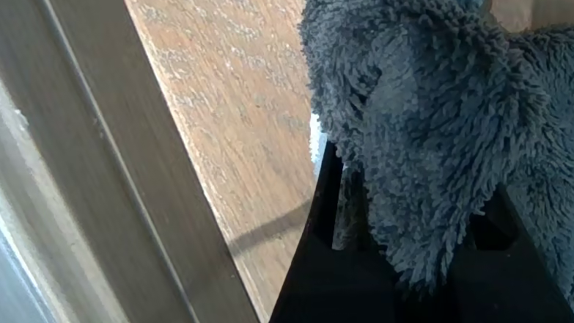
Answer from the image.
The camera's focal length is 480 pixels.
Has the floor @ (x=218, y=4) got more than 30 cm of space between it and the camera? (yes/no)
No
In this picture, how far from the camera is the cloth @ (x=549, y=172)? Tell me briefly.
The cloth @ (x=549, y=172) sits about 11.7 cm away.
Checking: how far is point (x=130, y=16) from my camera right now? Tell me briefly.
It's about 18.7 cm away.
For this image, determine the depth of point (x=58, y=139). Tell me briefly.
About 17.4 cm.
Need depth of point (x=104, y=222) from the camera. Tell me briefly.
It's about 18.6 cm away.
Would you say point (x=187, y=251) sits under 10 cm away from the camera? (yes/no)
No
